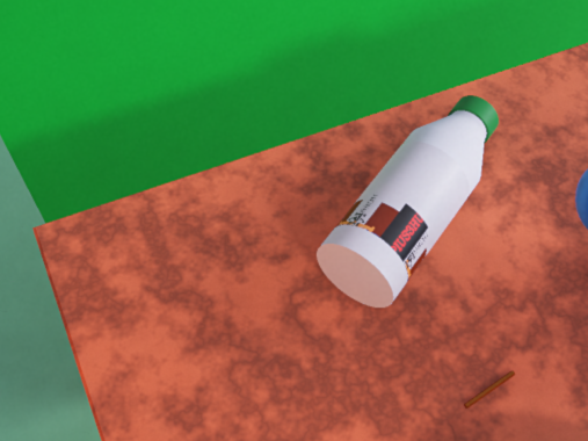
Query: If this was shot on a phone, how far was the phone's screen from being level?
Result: 34°.
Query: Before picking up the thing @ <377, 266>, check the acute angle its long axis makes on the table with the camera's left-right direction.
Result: 55°.
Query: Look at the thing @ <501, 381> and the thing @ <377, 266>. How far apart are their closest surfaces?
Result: 68 millimetres.
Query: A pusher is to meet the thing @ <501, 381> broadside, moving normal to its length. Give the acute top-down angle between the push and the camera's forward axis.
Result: 34°.
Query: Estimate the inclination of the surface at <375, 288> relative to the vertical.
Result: 0°.
